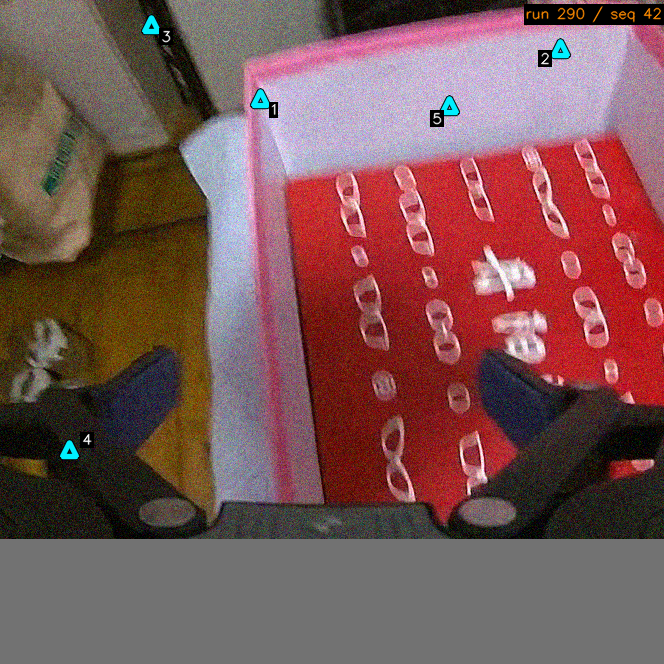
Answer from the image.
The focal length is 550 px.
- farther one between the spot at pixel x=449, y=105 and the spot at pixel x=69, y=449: spot at pixel x=449, y=105
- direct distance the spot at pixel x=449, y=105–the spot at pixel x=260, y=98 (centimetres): 9.9
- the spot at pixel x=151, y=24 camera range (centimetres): 117.9
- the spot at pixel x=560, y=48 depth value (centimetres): 25.0
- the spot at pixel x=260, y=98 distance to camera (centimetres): 25.3
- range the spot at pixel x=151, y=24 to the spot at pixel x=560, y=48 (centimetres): 118.4
